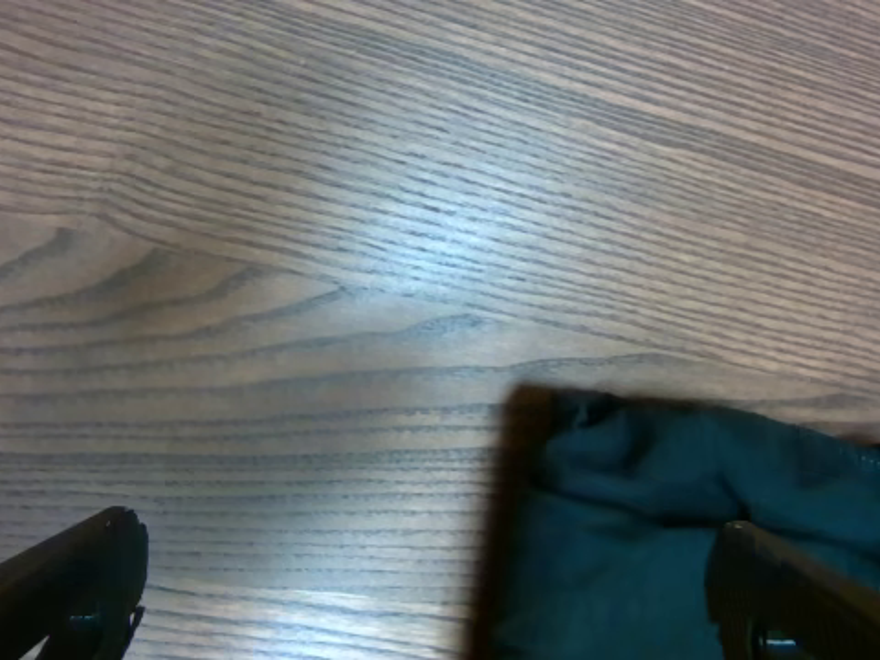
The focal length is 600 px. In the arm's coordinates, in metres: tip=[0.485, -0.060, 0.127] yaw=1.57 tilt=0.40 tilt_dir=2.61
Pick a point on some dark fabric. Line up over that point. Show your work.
Dark fabric: at (655, 470)
Where the gripper would land: (354, 381)
Gap right in the image ≈ 0.117 m
Gap up in the image ≈ -0.037 m
Image right, in the arm's axes = (cos(yaw), sin(yaw)) = (cos(1.57), sin(1.57)) = (0.001, 1.000)
Image up, in the arm's axes = (-sin(yaw), cos(yaw)) = (-1.000, 0.001)
Move = gap right × image right + gap up × image up = 0.117 × (0.001, 1.000) + (-0.037) × (-1.000, 0.001) = (0.037, 0.117) m
Goal = tip + move = (0.485, -0.060) + (0.037, 0.117) = (0.522, 0.057) m
Distance to move = √(0.037² + 0.117²) = 0.123 m
Lined up to begin with (within 0.02 m)? 0.123 ≥ 0.02, so no
